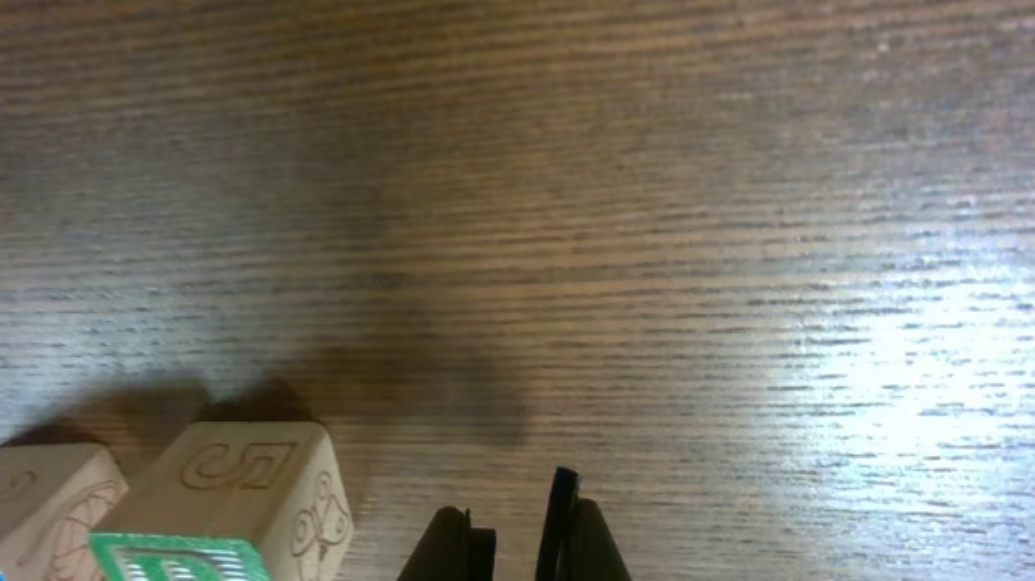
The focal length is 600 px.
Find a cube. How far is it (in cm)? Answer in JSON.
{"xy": [220, 545], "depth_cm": 9.2}
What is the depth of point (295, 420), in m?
0.117
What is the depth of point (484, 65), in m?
0.083
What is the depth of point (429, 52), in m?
0.083
